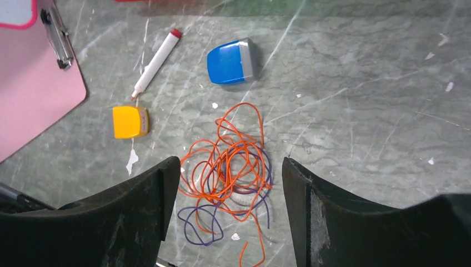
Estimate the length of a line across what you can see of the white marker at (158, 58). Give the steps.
Actual size ≈ 11.0 cm
Edges: (131, 98), (178, 30)
Size in the image = √((178 - 131)² + (98 - 30)²) = 83 px
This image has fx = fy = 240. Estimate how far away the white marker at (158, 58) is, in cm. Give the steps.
Distance from the camera = focal length × actual size / size in the image = 240 × 11.0 / 83 = 31.8 cm
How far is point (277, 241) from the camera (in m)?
0.273
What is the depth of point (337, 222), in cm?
6.4
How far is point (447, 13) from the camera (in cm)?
20.6
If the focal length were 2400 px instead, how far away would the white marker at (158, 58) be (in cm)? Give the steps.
Distance from the camera = focal length × actual size / size in the image = 2400 × 11.0 / 83 = 318.1 cm
